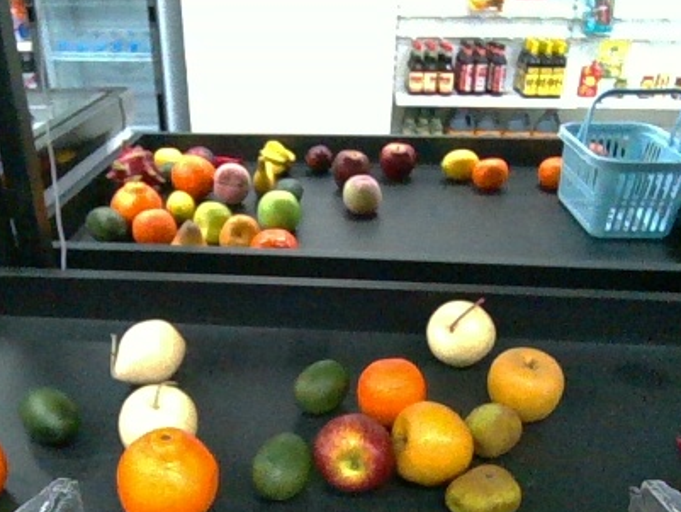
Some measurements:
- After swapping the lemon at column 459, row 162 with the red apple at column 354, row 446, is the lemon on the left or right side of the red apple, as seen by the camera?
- Left
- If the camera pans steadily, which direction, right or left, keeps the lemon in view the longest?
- Right
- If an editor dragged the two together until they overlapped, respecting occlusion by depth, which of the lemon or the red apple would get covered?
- The lemon
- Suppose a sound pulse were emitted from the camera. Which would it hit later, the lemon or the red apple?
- The lemon
